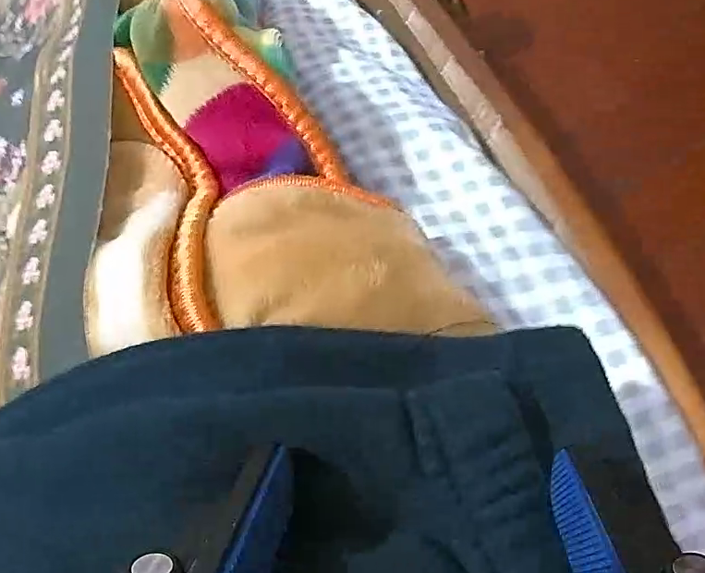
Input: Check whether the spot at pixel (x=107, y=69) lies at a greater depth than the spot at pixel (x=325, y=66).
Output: no
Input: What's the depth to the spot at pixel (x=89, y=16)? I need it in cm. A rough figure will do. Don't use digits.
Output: twenty-five centimetres
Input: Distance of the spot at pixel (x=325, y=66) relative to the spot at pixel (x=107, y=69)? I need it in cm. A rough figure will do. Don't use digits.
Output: fourteen centimetres
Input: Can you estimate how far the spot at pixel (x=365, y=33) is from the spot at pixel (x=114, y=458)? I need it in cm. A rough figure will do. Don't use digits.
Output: thirty-two centimetres
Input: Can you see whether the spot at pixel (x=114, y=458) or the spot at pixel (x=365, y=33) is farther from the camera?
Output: the spot at pixel (x=365, y=33)
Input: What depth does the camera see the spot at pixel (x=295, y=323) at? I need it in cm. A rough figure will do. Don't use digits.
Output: fifteen centimetres
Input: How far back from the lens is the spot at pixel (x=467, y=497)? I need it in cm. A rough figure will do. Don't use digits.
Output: eleven centimetres
